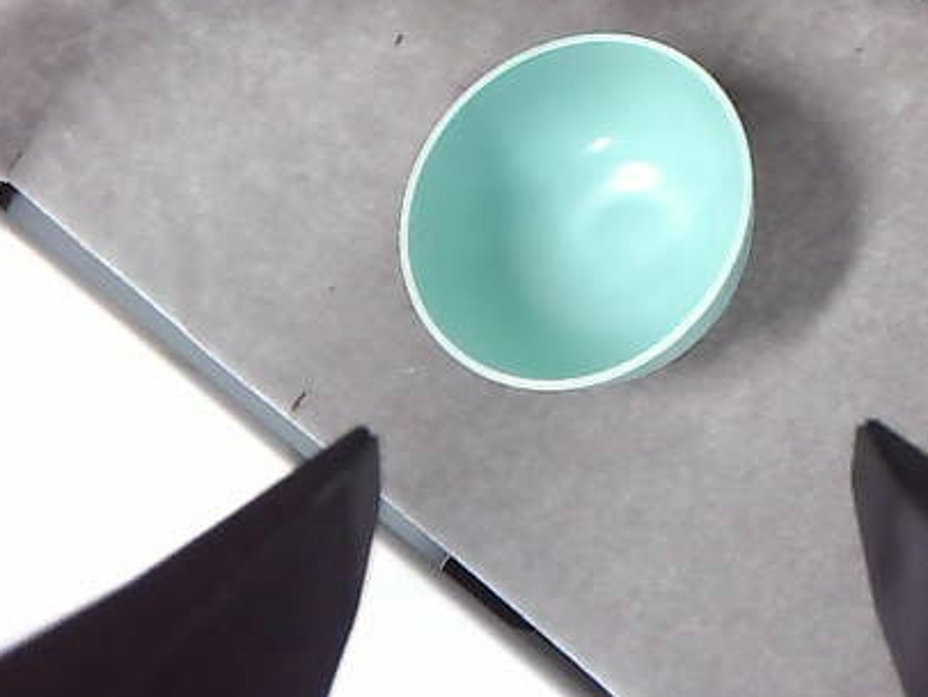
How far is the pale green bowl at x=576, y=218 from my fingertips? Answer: 0.26 metres
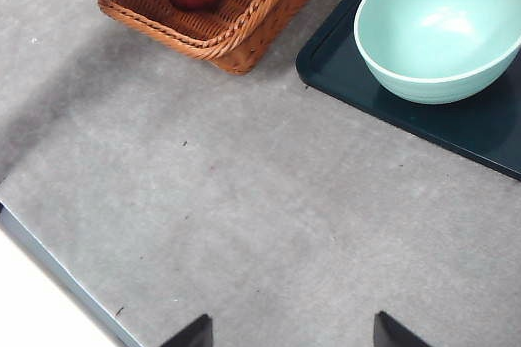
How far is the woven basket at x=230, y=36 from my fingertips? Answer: 0.30 metres
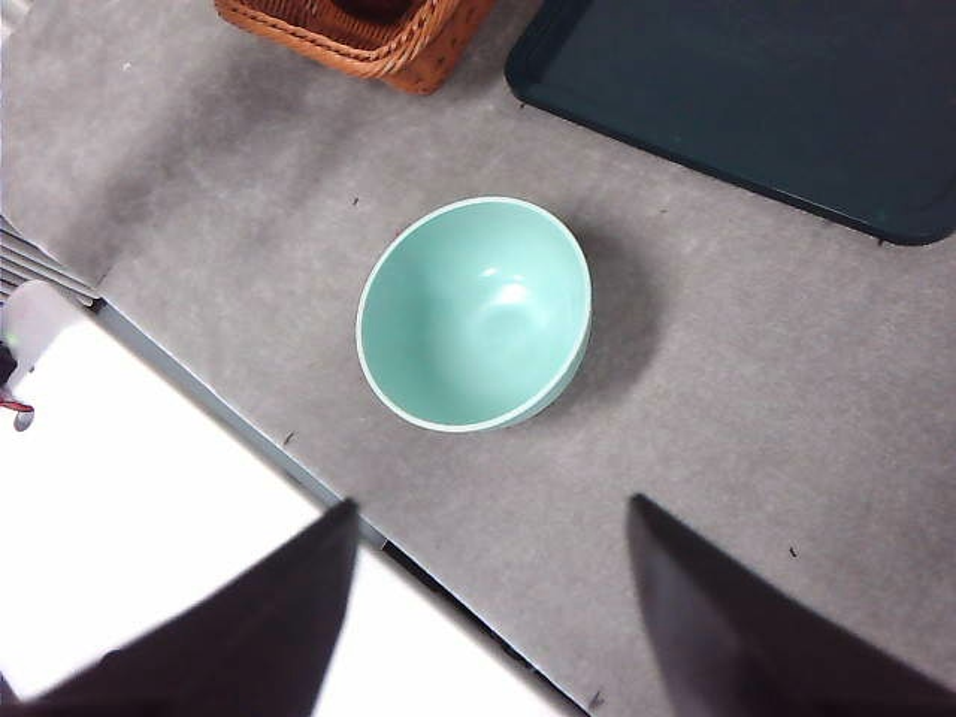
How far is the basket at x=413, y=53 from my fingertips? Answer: 0.33 metres
